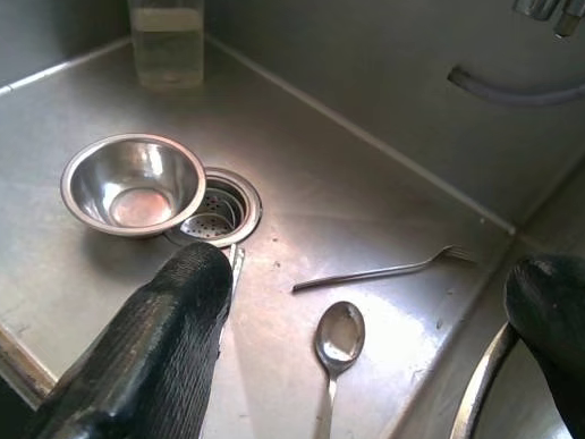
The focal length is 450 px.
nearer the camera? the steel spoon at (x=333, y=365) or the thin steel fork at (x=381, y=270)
the steel spoon

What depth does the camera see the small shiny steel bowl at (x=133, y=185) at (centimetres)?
44 cm

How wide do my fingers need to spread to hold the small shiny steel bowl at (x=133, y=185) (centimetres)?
12 cm

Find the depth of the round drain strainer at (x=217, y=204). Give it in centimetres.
46 cm

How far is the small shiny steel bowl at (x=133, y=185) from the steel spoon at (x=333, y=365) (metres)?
0.26 m

